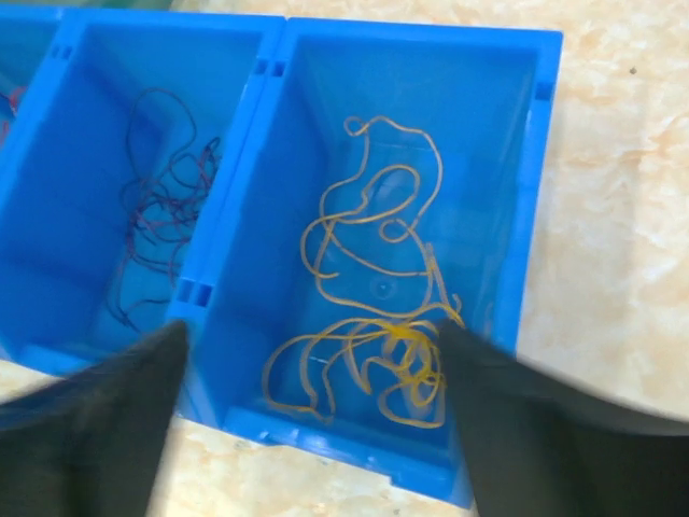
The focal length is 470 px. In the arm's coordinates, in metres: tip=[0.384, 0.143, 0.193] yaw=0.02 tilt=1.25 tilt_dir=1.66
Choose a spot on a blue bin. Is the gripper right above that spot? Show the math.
Blue bin: at (459, 81)
Where the gripper would land: (371, 386)
Error right in the picture ≈ 0.066 m
Error up in the picture ≈ 0.160 m
Picture right, in the arm's axes = (cos(yaw), sin(yaw)) = (cos(0.02), sin(0.02)) = (1.000, 0.020)
Picture up, in the arm's axes = (-sin(yaw), cos(yaw)) = (-0.020, 1.000)
Move = error right × picture right + error up × picture up = 0.066 × (1.000, 0.020) + 0.160 × (-0.020, 1.000) = (0.063, 0.161) m
New position = tip + move = (0.384, 0.143) + (0.063, 0.161) = (0.447, 0.304) m
Distance to move = √(0.063² + 0.161²) = 0.173 m
Lined up (within 0.02 m)? 0.173 ≥ 0.02, so no
